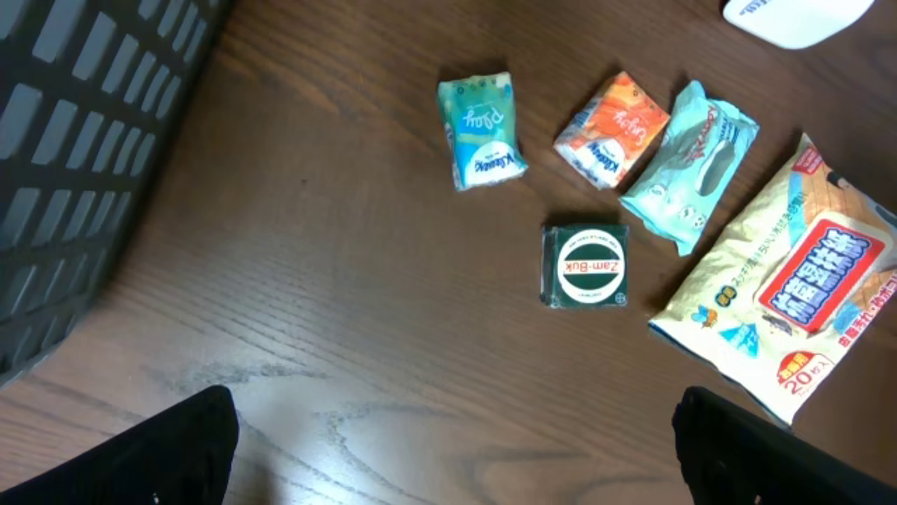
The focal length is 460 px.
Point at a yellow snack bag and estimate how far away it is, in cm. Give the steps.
Location: (779, 299)
Opposite edges: (720, 371), (864, 195)
Apparent size = √((864 − 720)² + (371 − 195)²) = 227 px
Real size ≈ 17.1 cm
Distance from the camera = focal length × real size / apparent size = 460 × 17.1 / 227 = 34.7 cm
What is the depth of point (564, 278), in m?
0.34
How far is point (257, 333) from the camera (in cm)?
32.6
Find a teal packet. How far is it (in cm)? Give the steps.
Location: (674, 195)
Opposite edges: (658, 150), (725, 188)
Apparent size = √((725 − 658)² + (188 − 150)²) = 77 px
Real size ≈ 5.7 cm
Distance from the camera = focal length × real size / apparent size = 460 × 5.7 / 77 = 34.1 cm
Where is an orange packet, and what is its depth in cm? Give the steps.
Location: (603, 142)
Opposite edges: (579, 170), (644, 93)
Apparent size = √((644 − 579)² + (170 − 93)²) = 101 px
Real size ≈ 7.4 cm
Distance from the camera = focal length × real size / apparent size = 460 × 7.4 / 101 = 33.7 cm
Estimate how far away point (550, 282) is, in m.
0.34
